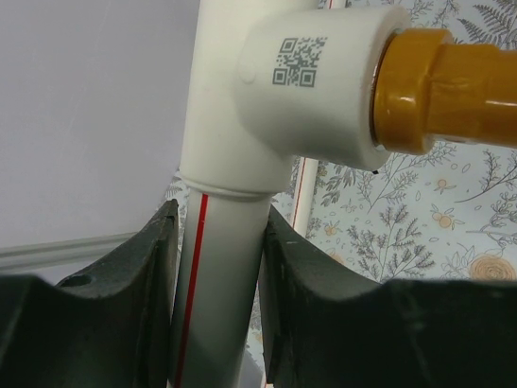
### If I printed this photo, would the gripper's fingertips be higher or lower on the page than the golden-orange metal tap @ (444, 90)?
The gripper's fingertips are lower in the photo.

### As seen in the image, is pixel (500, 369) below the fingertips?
Yes.

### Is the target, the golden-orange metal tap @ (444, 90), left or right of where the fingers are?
Right, as far as I can tell.

